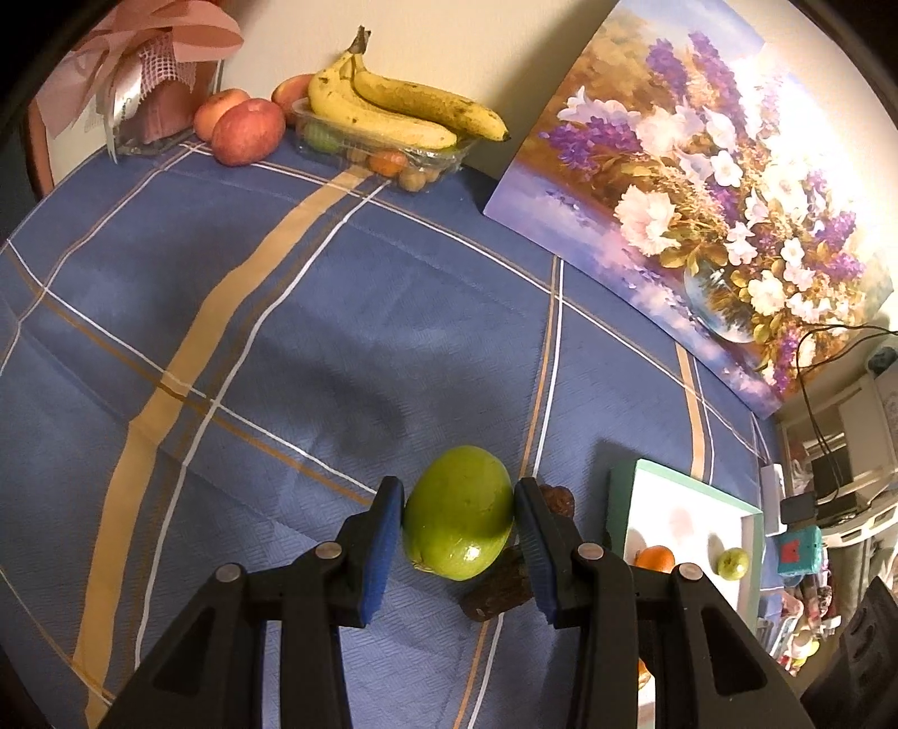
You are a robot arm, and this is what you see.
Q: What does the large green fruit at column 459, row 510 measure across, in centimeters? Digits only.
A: 3.7
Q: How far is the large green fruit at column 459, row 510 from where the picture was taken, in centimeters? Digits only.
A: 10.8
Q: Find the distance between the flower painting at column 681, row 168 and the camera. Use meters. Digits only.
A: 0.232
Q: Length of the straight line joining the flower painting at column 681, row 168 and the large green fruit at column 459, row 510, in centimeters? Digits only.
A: 36.7
